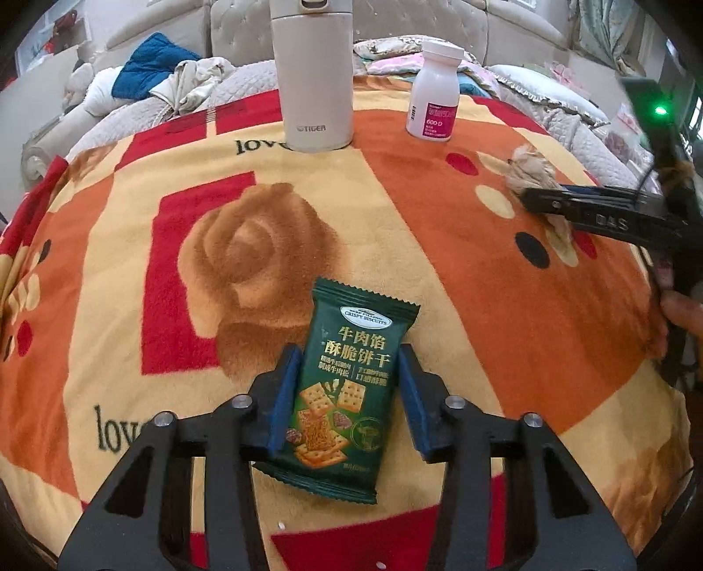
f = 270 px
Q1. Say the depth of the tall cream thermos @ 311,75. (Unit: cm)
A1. ~15.6 cm

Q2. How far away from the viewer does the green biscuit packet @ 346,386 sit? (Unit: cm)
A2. ~10.5 cm

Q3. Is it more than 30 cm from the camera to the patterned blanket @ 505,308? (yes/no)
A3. no

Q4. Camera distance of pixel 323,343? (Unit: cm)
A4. ~11.4 cm

